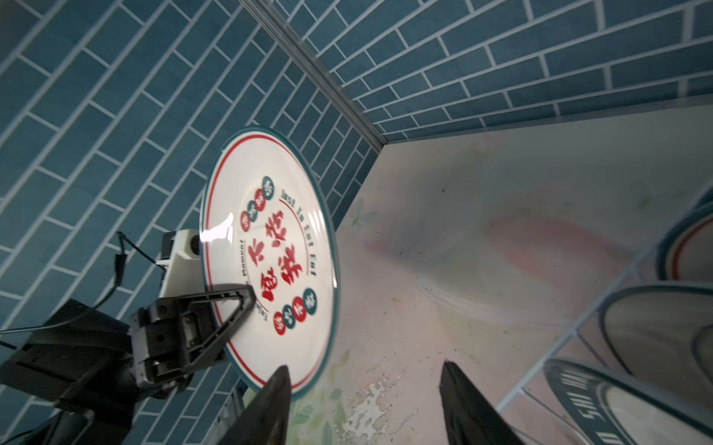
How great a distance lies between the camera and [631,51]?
291mm

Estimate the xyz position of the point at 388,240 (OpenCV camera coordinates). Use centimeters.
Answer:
(5.4, 1.4, 51.2)

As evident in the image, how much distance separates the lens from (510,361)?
0.281 metres

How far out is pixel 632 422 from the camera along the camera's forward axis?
15.8 cm

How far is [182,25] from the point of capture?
47.4 centimetres

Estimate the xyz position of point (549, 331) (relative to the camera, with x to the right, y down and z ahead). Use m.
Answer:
(0.201, 0.099, 0.270)

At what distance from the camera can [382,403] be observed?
0.360 m

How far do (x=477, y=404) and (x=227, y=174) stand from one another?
22.4 centimetres

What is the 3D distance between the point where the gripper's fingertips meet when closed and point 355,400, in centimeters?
35.6

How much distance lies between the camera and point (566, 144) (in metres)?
0.353

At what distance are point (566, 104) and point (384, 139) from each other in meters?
0.438

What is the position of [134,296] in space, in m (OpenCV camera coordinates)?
(-0.453, 0.118, 0.497)

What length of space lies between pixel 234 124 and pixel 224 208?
0.409m

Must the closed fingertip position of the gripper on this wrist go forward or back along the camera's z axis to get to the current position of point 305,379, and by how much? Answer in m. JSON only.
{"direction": "forward", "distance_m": 0.071}

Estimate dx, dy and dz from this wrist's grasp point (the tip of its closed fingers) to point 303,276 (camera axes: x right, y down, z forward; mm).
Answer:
(-40, -22, 79)

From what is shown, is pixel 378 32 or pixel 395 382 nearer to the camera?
pixel 395 382

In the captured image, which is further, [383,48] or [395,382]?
[383,48]

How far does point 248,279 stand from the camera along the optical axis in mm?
223

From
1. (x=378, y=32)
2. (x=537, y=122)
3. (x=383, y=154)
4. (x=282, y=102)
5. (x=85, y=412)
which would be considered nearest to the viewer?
(x=85, y=412)

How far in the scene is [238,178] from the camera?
207 mm

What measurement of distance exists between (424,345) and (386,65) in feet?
1.606

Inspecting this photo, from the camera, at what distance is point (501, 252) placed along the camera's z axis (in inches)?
13.56

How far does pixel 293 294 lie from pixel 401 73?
0.482 meters

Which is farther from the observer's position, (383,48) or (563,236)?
(383,48)

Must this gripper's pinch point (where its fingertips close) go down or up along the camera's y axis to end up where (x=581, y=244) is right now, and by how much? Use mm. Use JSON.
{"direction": "up", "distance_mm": 38}

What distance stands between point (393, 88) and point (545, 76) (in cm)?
28.0

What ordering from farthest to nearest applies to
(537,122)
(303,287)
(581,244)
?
(537,122), (581,244), (303,287)
